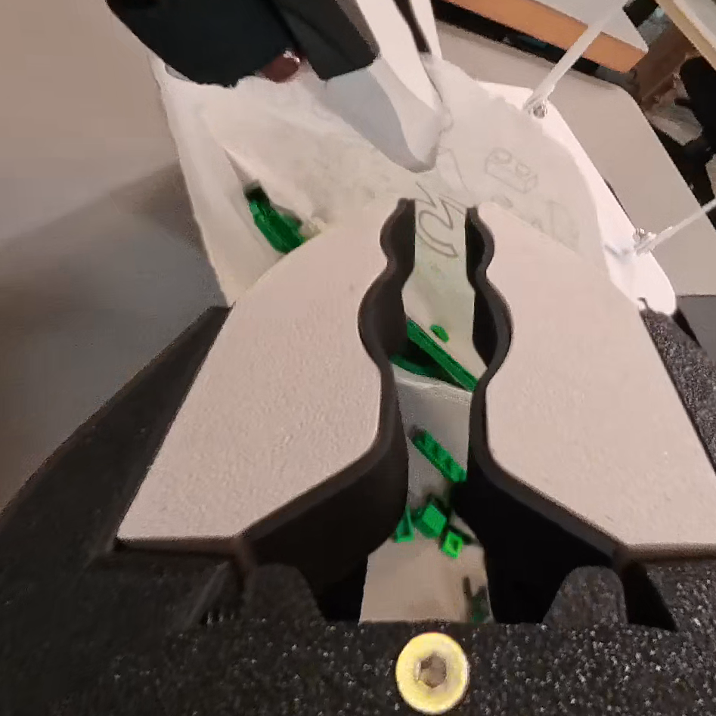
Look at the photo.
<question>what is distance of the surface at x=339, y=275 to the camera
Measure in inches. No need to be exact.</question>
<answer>~4 in</answer>
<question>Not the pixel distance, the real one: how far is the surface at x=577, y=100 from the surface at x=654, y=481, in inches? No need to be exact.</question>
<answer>~22 in</answer>
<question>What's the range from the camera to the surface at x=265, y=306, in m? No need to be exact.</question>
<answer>~0.10 m</answer>
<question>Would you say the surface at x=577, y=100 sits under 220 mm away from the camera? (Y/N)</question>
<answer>N</answer>
